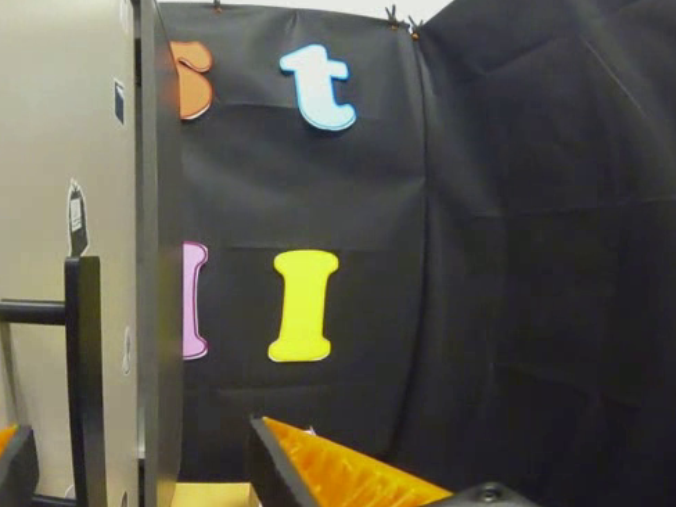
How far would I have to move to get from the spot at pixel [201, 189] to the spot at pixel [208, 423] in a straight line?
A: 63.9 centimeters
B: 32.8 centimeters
A

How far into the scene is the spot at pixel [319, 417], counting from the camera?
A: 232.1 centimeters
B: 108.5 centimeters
B

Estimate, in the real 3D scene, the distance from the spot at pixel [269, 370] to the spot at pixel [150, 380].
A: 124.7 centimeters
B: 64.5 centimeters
B

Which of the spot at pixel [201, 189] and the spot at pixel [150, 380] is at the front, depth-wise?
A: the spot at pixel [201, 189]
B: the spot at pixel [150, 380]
B

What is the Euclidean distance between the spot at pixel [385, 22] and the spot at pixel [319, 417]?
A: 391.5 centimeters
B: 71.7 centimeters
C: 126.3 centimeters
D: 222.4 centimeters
C

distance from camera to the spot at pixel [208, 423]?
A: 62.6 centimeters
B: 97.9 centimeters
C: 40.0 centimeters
B

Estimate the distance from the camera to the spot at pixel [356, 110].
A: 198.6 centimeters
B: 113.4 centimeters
B

